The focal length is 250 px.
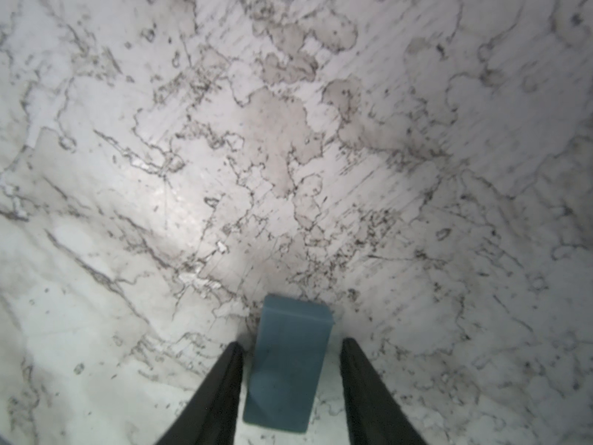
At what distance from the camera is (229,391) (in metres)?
0.08

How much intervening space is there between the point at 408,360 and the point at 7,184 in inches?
6.34

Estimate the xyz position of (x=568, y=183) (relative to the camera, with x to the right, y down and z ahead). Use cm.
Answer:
(9.4, -1.3, 8.7)

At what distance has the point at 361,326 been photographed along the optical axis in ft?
0.32

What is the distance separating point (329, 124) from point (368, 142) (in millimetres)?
14

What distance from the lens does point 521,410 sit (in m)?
0.10

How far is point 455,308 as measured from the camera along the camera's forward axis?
96 mm

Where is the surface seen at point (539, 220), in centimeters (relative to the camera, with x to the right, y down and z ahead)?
(8.6, -0.1, 9.0)

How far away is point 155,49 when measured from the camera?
0.08 meters

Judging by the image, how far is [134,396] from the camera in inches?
4.07

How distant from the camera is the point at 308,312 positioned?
8.8 cm

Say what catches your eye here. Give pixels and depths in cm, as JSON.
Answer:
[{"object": "blue-grey eraser", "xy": [289, 362], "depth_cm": 8.8}]

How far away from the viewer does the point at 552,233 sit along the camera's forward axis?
9.1cm

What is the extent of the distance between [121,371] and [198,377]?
0.102 ft

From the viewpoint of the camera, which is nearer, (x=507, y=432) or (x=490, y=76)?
(x=490, y=76)

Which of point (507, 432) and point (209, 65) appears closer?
point (209, 65)

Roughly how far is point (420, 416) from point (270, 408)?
6.3cm
